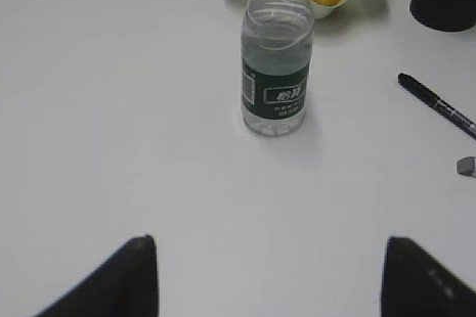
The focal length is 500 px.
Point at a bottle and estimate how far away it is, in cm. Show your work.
Location: (278, 20)
Edge pixels: (241, 33), (312, 37)
Span in the image = √((312 - 241)² + (37 - 33)²) = 71 px
Actual span ≈ 5.5 cm
Distance = focal length × actual span / span in the image = 500 × 5.5 / 71 = 38.7 cm
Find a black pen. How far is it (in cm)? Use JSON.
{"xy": [417, 89], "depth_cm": 49.6}
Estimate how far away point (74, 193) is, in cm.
41.7
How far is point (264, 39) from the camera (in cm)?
38.2
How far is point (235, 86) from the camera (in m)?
0.50
